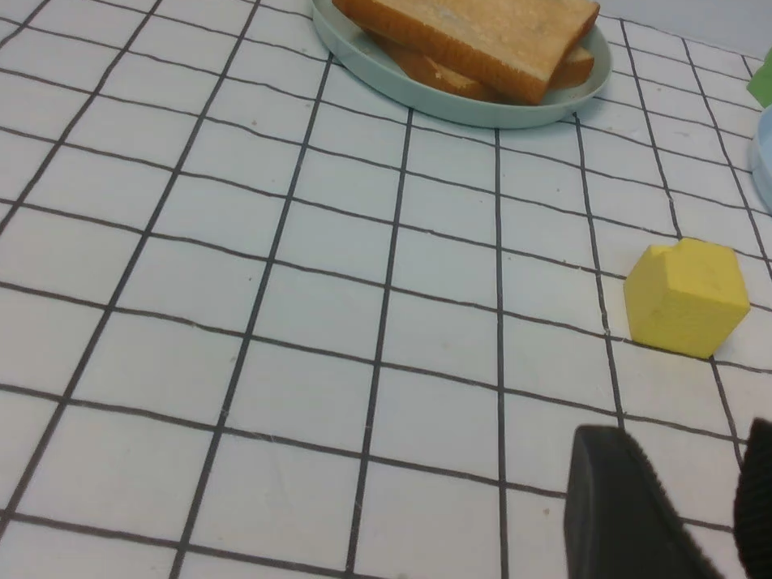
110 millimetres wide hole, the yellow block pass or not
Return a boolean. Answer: True
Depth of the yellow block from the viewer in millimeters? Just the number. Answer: 283
